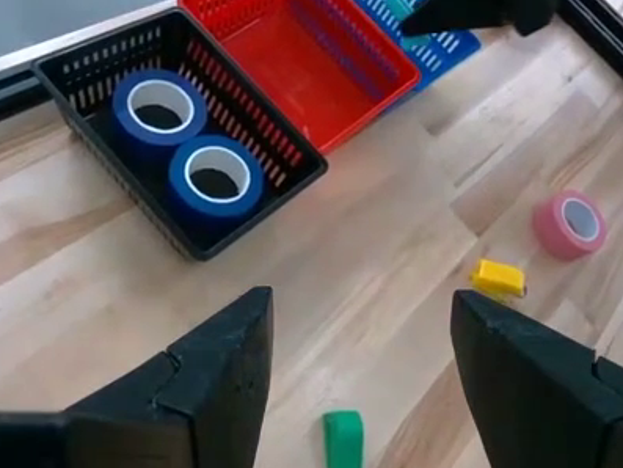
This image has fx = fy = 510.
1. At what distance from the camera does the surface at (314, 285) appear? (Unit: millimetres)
Roughly 360mm.
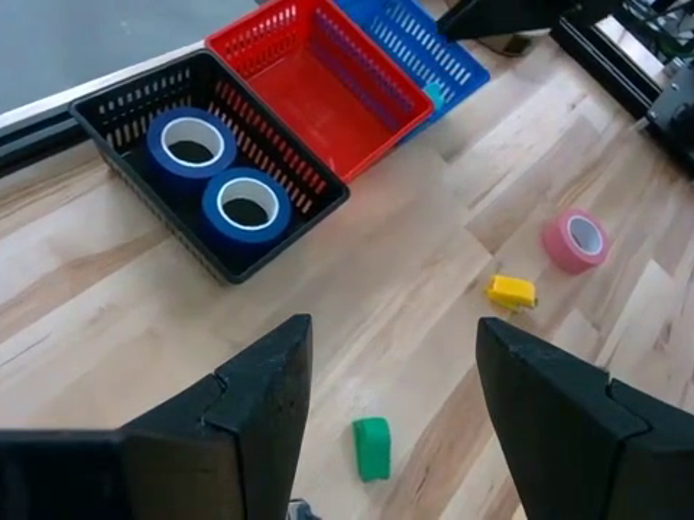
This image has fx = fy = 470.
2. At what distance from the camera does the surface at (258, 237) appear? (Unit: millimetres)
Roughly 325mm.
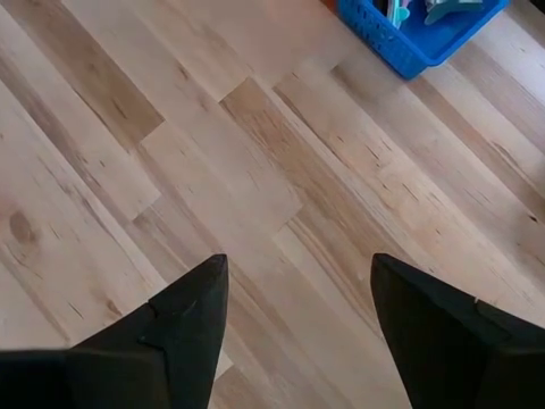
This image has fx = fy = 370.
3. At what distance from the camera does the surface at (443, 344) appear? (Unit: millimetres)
Roughly 71mm.
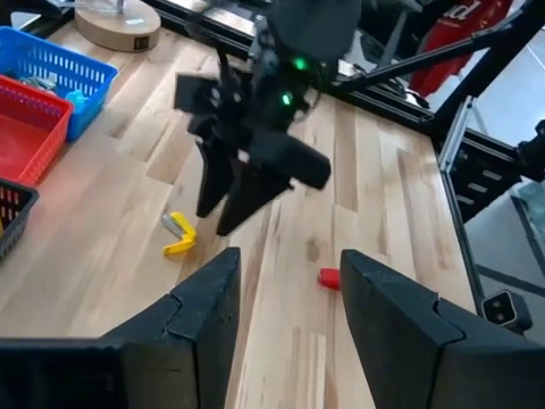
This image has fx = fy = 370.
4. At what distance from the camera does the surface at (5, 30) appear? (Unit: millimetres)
Roughly 451mm.
